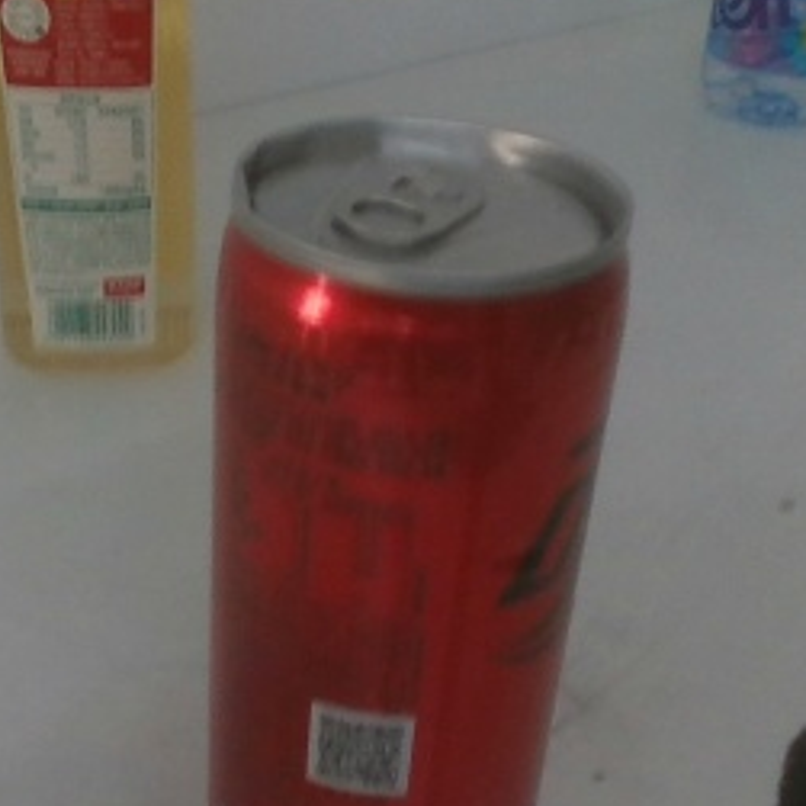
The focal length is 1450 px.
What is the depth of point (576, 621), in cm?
35.6
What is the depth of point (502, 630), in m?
0.20
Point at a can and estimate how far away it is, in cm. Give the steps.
Pixel: (409, 592)
Opposite edges: (214, 567), (572, 597)
Apparent size = √((572 − 214)² + (597 − 567)²) = 359 px
Actual size ≈ 5.2 cm
Distance from the camera = focal length × actual size ÷ apparent size = 1450 × 5.2 ÷ 359 = 21.0 cm
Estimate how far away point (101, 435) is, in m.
0.43
